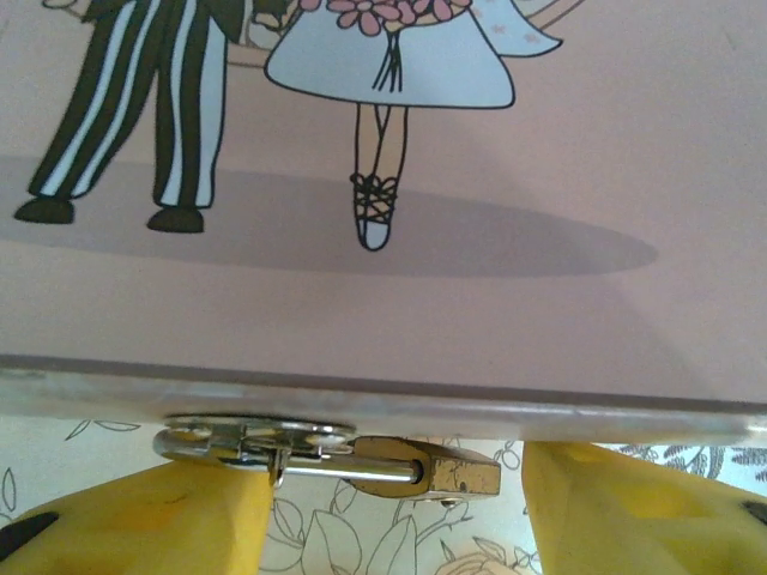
1. Are the gripper fingertips closer than 3.4 centimeters to the padlock at [450, 470]?
[A] Yes [B] No
A
